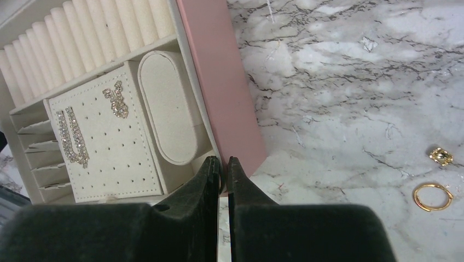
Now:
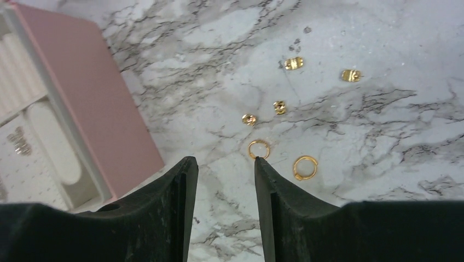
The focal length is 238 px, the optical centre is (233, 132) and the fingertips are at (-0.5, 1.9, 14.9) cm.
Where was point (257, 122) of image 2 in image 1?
[451, 162]
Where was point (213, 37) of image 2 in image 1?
[436, 30]
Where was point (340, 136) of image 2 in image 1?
out of view
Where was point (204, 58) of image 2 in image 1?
[407, 55]
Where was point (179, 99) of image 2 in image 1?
[340, 98]
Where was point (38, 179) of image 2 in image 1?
[129, 148]
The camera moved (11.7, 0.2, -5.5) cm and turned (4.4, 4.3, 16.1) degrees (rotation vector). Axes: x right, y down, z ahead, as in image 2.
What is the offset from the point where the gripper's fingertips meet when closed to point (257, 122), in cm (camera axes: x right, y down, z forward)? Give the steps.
Match in image 1: (451, 162)
Lens distortion: small
Corrected for the turn = (451, 162) rotated by (-4.4, -4.3, -16.1) degrees = (423, 122)
Disparity in x = 423 − 257 = 166 px
Pixels from centre = 423 − 233 = 190 px
Depth = (focal length × move right − pixels from centre × move ahead) ÷ disparity = (238 × 11.7 − 190 × (-5.5)) ÷ 166 = (2784.6 − (-1045)) ÷ 166 = 3829.6 ÷ 166 = 23.1 cm
Right of the camera = (x − centre x) × depth ÷ focal length = (257 − 233) × 23.1 ÷ 238 = 2.3 cm
Down from the camera = (y − centre y) × depth ÷ focal length = (122 − 132) × 23.1 ÷ 238 = -1.0 cm
Offset = (right, down, depth) − fingertips = (2.3, -1.0, 23.1) − (-0.5, 1.9, 14.9) = (2.8, -2.9, 8.2) cm
Is that point where the fingertips would close? no
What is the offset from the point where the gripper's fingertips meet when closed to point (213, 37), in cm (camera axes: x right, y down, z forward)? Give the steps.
Match in image 1: (436, 30)
Lens distortion: small
Corrected for the turn = (436, 30) rotated by (-4.4, -4.3, -16.1) degrees = (371, 11)
Disparity in x = 371 − 213 = 158 px
Pixels from centre = 371 − 233 = 138 px
Depth = (focal length × move right − pixels from centre × move ahead) ÷ disparity = (238 × 11.7 − 138 × (-5.5)) ÷ 158 = (2784.6 − (-759)) ÷ 158 = 3543.6 ÷ 158 = 22.4 cm
Right of the camera = (x − centre x) × depth ÷ focal length = (213 − 233) × 22.4 ÷ 238 = -1.9 cm
Down from the camera = (y − centre y) × depth ÷ focal length = (37 − 132) × 22.4 ÷ 238 = -8.9 cm
Offset = (right, down, depth) − fingertips = (-1.9, -8.9, 22.4) − (-0.5, 1.9, 14.9) = (-1.4, -10.8, 7.5) cm
Is that point where the fingertips would close? no
